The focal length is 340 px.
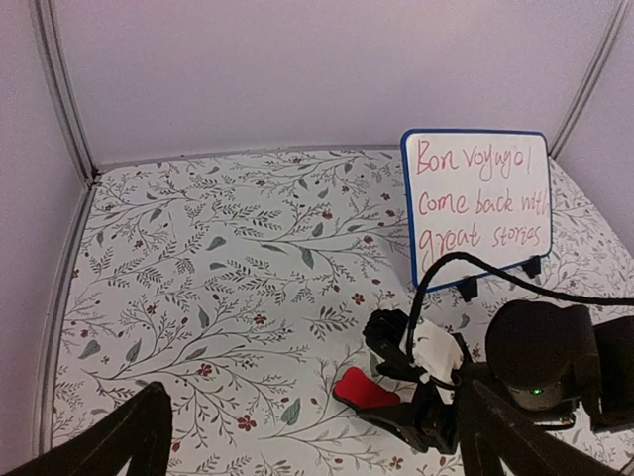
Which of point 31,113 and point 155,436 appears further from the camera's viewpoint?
point 31,113

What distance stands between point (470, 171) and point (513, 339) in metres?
0.297

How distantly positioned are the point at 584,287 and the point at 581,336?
467 millimetres

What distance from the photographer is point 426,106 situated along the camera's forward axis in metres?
0.639

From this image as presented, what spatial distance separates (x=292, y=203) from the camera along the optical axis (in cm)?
53.0

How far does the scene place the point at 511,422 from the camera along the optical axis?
0.211 feet

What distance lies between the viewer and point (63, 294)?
1.232ft

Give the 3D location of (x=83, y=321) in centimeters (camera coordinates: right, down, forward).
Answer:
(-29.4, 11.3, 35.3)

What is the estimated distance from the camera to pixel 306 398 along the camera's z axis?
1.101 feet

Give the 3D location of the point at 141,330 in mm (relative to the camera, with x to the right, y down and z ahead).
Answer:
(-209, 117, 361)

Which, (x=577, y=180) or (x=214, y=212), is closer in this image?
(x=214, y=212)

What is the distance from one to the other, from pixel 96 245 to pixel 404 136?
45.9 centimetres

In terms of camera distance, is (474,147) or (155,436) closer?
(155,436)

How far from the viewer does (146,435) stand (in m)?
0.076

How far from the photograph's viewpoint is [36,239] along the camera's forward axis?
1.226ft

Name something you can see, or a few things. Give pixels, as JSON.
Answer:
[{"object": "black cable", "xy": [418, 301]}]

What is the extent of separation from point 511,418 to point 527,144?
0.516 m

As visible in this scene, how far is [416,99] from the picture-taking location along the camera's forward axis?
622 mm
